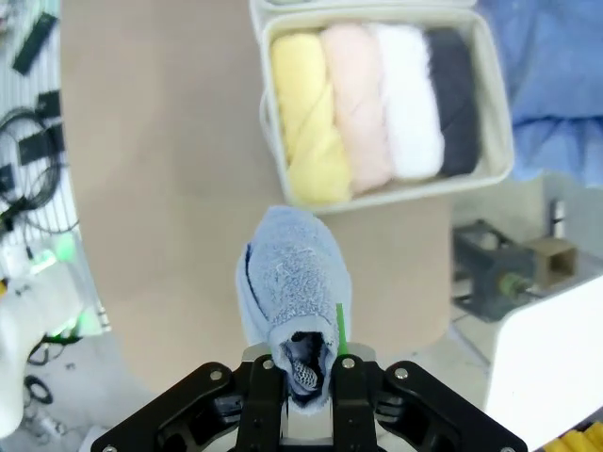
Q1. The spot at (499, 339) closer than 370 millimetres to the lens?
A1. Nope.

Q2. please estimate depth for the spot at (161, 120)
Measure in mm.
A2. 456 millimetres.

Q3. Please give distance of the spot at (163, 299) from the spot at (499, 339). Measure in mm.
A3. 661 millimetres.

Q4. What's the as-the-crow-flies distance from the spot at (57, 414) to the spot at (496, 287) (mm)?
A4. 2528 millimetres.

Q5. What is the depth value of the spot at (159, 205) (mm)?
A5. 484 millimetres.

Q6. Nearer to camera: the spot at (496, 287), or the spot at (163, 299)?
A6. The spot at (163, 299).

